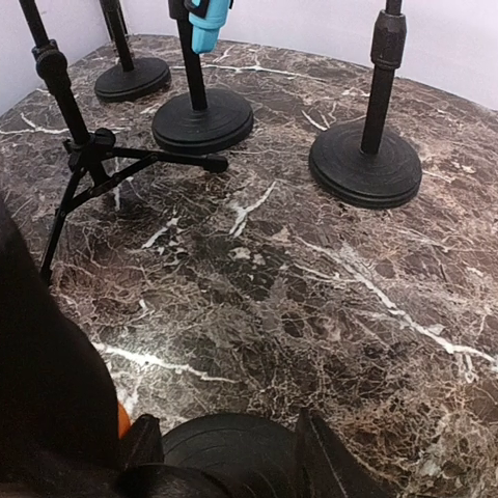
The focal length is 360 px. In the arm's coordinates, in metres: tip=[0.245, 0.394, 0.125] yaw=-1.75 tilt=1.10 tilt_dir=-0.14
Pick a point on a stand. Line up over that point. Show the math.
Stand: pixel (367, 165)
Going straight down, the gripper lands at: (245, 456)
Gap right in the picture ≈ 0.113 m
Gap up in the picture ≈ 0.217 m
Picture right, in the arm's axes = (cos(yaw), sin(yaw)) = (cos(-1.75), sin(-1.75)) = (-0.178, -0.984)
Picture up, in the arm's axes = (-sin(yaw), cos(yaw)) = (0.984, -0.178)
Move = gap right × picture right + gap up × picture up = 0.113 × (-0.178, -0.984) + 0.217 × (0.984, -0.178) = (0.193, -0.150) m
New position = tip + move = (0.245, 0.394) + (0.193, -0.150) = (0.438, 0.244) m
Distance to move = √(0.193² + (-0.150)²) = 0.244 m
Already lined up (within 0.02 m)? 0.244 ≥ 0.02, so no
